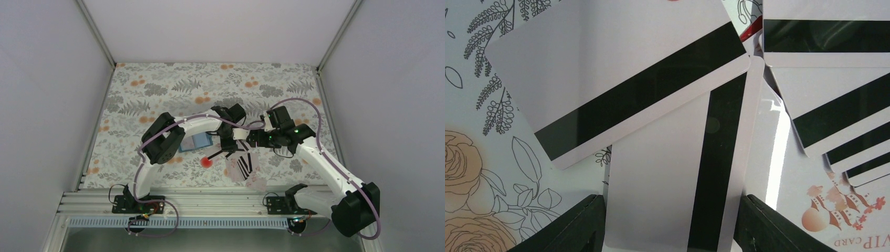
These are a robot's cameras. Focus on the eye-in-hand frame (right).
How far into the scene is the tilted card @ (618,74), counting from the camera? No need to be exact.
8 centimetres
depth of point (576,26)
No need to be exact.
8 centimetres
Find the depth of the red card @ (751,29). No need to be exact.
9 centimetres
